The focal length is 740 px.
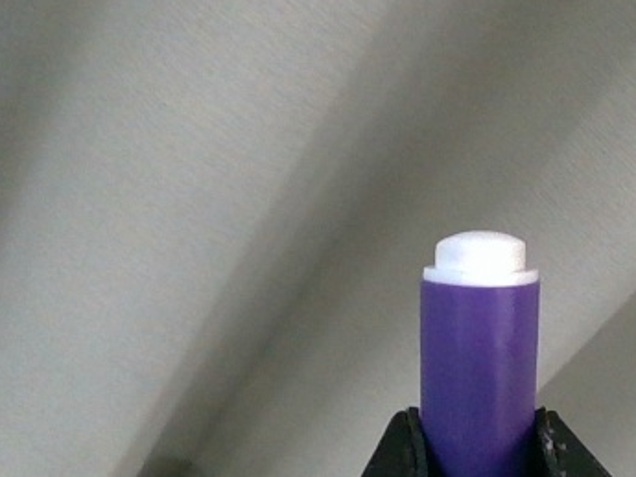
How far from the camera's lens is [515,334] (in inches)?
3.35

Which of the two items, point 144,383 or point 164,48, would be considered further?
point 144,383

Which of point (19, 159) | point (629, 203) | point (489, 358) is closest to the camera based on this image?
point (489, 358)

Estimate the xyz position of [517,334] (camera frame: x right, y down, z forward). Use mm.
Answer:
(24, 11, 85)

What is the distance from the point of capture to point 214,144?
0.23m

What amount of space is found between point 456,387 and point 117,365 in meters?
0.22

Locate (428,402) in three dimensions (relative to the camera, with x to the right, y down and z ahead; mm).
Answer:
(14, 20, 89)

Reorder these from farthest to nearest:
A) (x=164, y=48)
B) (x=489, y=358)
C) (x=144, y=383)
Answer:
(x=144, y=383)
(x=164, y=48)
(x=489, y=358)

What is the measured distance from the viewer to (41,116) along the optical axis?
25.8 cm

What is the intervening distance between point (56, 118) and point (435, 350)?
201mm

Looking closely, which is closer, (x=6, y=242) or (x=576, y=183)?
(x=576, y=183)

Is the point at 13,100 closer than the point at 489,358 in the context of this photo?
No

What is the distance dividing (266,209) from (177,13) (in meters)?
0.06

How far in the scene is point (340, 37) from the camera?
212mm

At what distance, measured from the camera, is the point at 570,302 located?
0.27 metres

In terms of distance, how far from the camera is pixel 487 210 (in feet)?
0.92

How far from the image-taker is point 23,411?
30.6cm

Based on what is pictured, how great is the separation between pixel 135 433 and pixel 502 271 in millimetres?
257

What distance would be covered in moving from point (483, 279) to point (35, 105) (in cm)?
21.1

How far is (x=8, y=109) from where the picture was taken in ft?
0.86

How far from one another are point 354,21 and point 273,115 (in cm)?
3.7

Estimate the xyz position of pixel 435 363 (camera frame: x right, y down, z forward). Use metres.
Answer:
(0.014, 0.015, 0.087)

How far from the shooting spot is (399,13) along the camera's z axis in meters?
0.21
